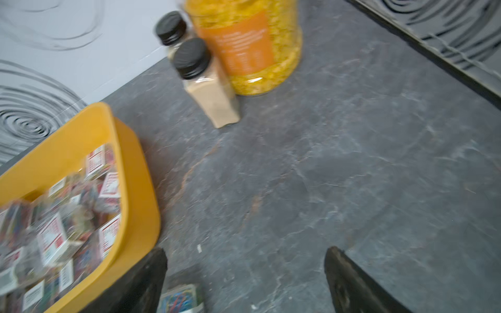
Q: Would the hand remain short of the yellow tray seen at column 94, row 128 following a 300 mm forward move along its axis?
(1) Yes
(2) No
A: 2
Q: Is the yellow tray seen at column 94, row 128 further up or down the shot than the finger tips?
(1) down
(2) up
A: 2
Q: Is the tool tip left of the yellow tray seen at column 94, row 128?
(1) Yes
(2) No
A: 2
